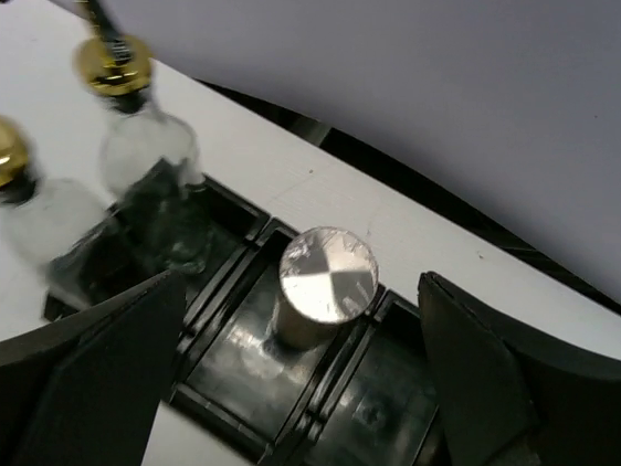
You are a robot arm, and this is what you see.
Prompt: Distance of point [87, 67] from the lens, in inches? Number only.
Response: 8.0

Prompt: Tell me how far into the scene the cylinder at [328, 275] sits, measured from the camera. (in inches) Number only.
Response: 11.6

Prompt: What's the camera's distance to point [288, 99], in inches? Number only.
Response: 21.5

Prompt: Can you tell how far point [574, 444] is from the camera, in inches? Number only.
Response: 2.3

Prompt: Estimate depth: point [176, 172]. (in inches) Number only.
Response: 11.2

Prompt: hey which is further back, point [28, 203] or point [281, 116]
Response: point [281, 116]

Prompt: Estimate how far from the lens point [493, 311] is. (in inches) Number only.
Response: 4.1

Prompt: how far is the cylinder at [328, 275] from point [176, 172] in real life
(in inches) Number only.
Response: 4.8

